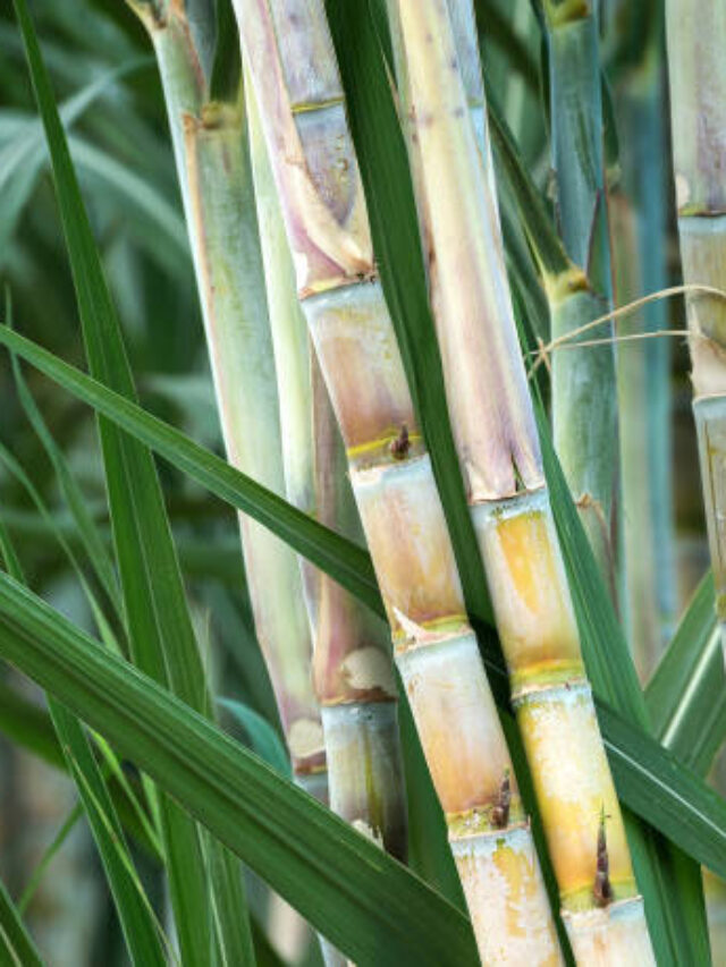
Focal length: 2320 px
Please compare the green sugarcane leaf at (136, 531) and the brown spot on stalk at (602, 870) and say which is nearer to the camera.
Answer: brown spot on stalk
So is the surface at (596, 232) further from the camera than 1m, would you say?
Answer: yes
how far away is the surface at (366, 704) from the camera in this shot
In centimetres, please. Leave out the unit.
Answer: 110.7
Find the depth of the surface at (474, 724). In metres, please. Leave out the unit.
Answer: 0.985
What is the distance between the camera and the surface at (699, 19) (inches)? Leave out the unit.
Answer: 43.3
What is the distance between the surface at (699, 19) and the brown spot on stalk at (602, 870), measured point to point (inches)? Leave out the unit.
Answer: 16.0
